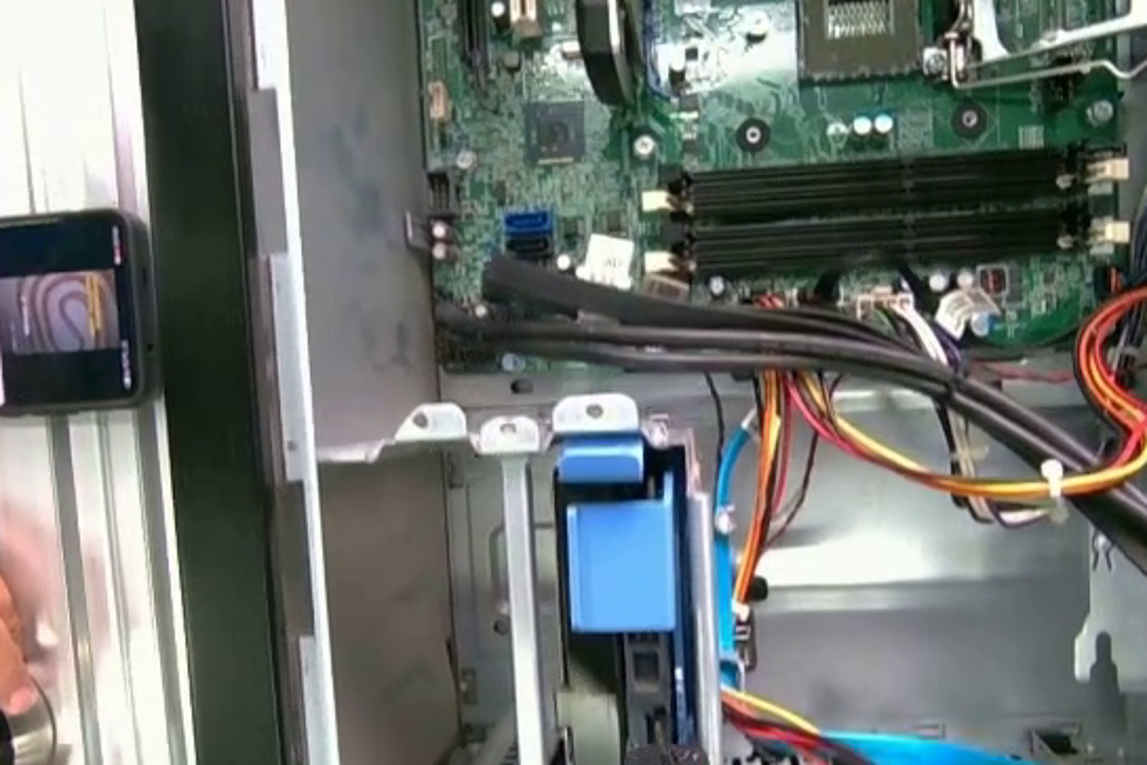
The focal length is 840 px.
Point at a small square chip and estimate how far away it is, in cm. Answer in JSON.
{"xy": [555, 125], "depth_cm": 30.4}
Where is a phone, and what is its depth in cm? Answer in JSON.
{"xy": [49, 298], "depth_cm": 33.5}
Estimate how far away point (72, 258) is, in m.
0.333
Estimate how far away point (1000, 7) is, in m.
0.285
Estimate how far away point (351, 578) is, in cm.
23.5
